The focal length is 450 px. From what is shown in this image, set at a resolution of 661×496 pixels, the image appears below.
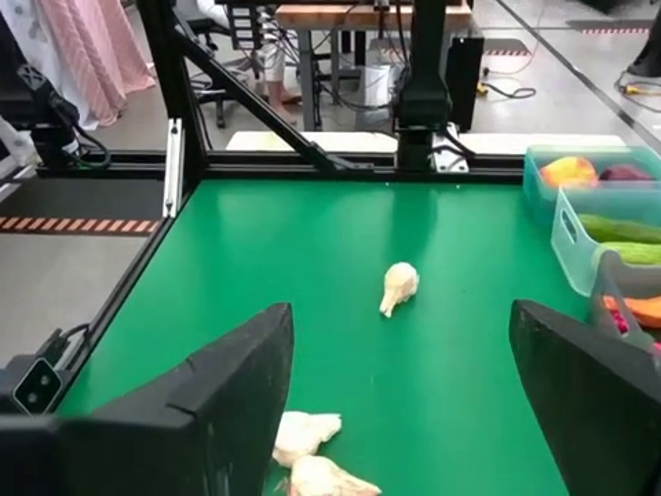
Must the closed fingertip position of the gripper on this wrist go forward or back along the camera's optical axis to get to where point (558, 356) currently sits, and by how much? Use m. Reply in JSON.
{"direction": "back", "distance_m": 0.027}

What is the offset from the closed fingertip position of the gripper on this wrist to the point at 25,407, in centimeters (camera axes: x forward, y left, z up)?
(30.0, 28.6, -12.3)

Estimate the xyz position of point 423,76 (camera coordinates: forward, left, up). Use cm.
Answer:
(61.5, -13.1, 23.9)

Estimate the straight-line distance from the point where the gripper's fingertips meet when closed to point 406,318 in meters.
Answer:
0.408

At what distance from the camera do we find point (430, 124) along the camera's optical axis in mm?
666

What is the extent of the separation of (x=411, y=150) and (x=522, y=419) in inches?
17.71

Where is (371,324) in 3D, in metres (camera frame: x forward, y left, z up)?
(0.503, -0.047, -0.086)

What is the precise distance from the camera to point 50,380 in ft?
1.427

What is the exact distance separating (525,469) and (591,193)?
1.247 feet

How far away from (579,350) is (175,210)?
697 mm

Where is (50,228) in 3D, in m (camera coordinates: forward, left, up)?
(2.385, 1.450, 0.104)

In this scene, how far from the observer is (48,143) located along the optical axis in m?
0.789

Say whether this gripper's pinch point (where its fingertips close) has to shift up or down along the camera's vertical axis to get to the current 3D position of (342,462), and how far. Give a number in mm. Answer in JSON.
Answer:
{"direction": "down", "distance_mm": 165}

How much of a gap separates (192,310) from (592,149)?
0.610 meters

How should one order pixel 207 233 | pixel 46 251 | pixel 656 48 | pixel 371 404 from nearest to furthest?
1. pixel 371 404
2. pixel 207 233
3. pixel 46 251
4. pixel 656 48

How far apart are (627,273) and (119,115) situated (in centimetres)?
394.5

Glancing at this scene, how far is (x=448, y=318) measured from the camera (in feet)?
1.645

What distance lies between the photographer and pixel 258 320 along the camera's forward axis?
9.3 cm

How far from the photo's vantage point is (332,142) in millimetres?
860

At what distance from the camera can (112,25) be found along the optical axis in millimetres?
3538

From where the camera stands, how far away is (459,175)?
28.76 inches

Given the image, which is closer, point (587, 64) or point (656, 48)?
point (656, 48)

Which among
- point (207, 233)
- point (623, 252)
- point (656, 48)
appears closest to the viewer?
point (623, 252)

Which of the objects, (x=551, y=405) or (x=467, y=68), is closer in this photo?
(x=551, y=405)

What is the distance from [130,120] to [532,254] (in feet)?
11.875

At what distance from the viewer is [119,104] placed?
11.886ft

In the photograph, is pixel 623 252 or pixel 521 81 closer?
pixel 623 252
